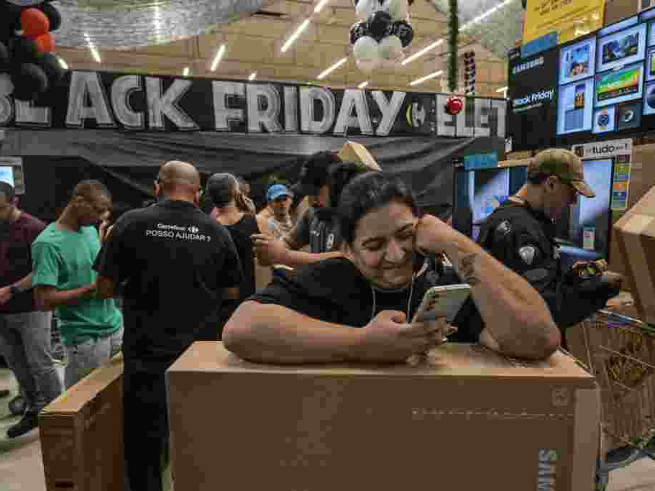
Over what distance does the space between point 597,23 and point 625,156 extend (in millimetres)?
905

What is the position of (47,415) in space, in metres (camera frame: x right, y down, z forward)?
(-0.99, 0.60, 1.60)

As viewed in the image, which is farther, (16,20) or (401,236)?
(16,20)

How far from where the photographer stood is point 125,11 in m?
3.72

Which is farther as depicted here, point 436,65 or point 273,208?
point 436,65

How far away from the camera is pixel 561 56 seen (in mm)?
2677

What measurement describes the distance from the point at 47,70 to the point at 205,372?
4.19 metres

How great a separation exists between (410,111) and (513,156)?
2.57 meters

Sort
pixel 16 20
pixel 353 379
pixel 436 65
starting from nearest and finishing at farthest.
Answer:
pixel 353 379, pixel 16 20, pixel 436 65

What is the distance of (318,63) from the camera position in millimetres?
12026

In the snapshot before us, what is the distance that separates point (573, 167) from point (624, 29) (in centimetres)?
91

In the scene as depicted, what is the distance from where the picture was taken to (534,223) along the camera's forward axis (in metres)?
1.92

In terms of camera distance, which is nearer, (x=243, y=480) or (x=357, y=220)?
(x=243, y=480)

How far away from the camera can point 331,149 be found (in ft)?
17.3

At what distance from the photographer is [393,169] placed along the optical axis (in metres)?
5.56

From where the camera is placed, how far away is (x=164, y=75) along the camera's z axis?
187 inches

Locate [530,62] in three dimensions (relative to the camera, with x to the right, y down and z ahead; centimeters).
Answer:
(133, -119, 291)

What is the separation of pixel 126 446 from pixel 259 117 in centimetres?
387

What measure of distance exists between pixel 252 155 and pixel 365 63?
5.67 ft

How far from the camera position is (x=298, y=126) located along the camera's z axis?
523cm

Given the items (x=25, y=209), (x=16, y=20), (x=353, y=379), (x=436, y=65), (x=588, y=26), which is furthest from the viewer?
(x=436, y=65)

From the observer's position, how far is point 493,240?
195 cm

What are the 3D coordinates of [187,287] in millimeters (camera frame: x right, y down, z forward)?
(-619, 187, 1987)
